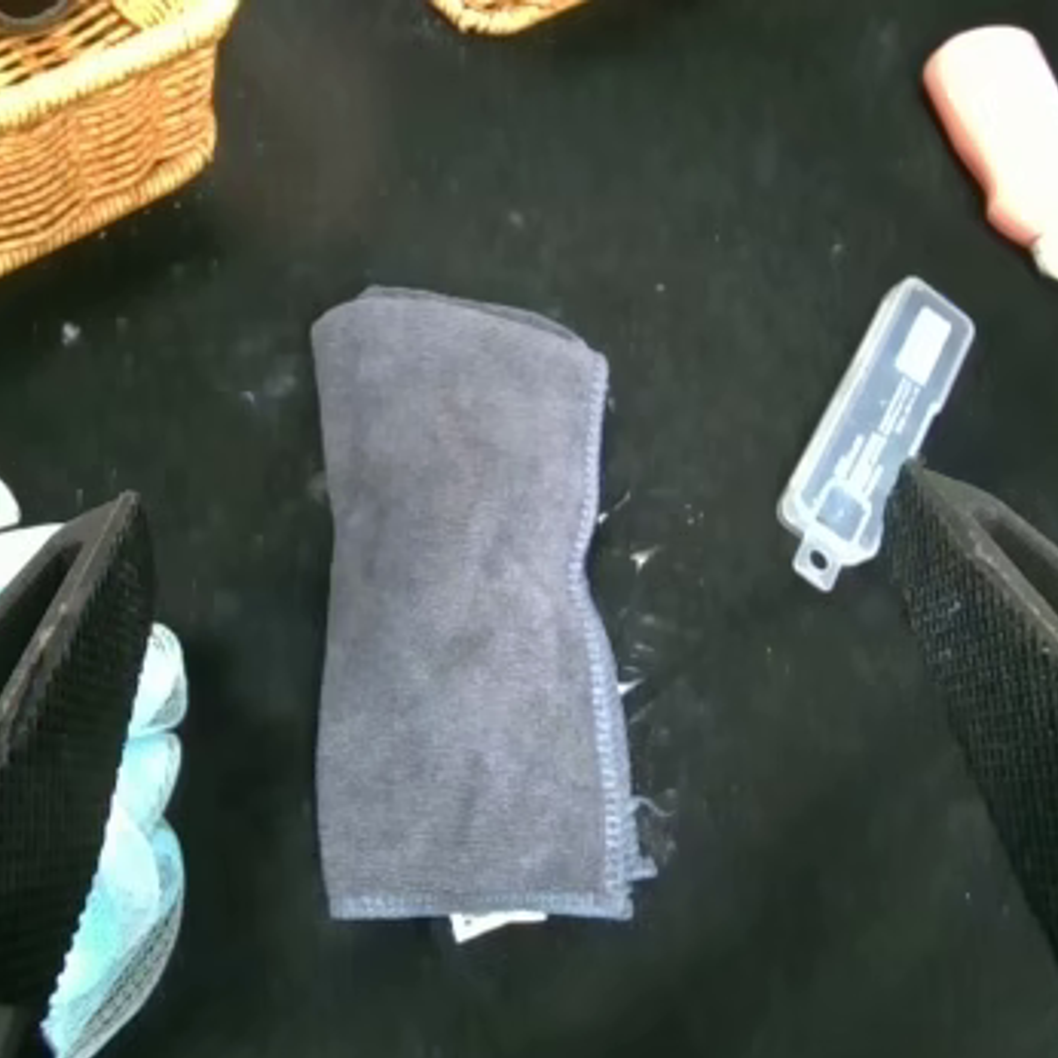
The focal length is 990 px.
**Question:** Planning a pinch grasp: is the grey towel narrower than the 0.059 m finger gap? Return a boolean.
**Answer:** false

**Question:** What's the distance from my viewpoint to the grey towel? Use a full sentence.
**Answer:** The grey towel lies at roughly 0.265 m from the camera.

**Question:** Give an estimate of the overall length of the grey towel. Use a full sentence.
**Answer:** The overall length of the grey towel works out to 0.172 m.

